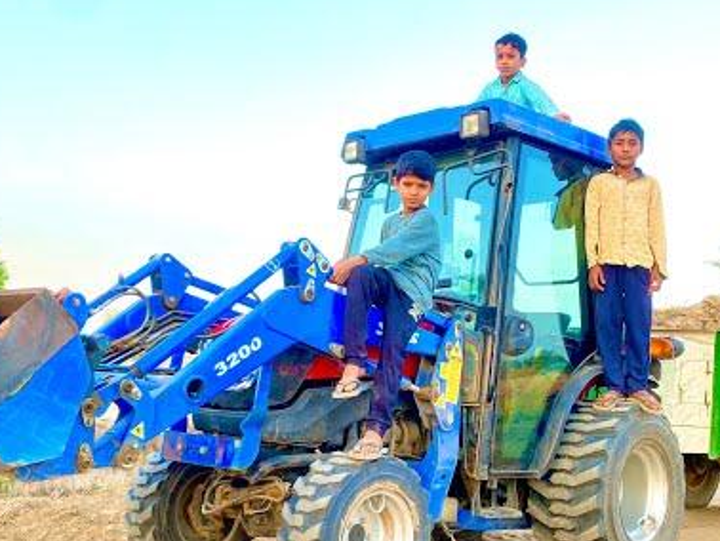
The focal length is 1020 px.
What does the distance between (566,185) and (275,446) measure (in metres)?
2.35

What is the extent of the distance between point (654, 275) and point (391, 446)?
6.80 feet

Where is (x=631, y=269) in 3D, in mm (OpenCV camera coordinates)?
(1617, -5, 6041)

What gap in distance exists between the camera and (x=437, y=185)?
19.3 ft

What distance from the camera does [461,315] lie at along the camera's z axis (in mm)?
5479

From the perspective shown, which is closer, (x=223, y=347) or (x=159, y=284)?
(x=223, y=347)

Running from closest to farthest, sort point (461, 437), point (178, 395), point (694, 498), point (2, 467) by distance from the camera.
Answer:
point (2, 467), point (178, 395), point (461, 437), point (694, 498)

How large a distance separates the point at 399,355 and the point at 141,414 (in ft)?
4.23

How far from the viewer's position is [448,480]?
5.26 meters

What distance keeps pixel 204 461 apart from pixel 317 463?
66 cm

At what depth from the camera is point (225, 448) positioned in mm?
4910

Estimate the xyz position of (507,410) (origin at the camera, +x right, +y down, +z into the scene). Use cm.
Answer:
(82, 78, 563)

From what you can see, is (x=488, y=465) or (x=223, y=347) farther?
(x=488, y=465)

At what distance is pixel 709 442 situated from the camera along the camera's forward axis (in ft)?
22.3

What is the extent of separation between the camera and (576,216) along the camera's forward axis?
243 inches

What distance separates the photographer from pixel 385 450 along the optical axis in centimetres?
498

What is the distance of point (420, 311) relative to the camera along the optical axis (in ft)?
16.4

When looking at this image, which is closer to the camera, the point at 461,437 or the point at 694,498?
the point at 461,437

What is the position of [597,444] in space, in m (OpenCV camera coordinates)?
(1.34, 0.98, 5.69)

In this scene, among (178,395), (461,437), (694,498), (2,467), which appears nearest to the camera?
(2,467)

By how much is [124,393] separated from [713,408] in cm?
427

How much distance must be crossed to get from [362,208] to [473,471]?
5.90ft

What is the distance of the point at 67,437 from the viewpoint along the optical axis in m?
4.02
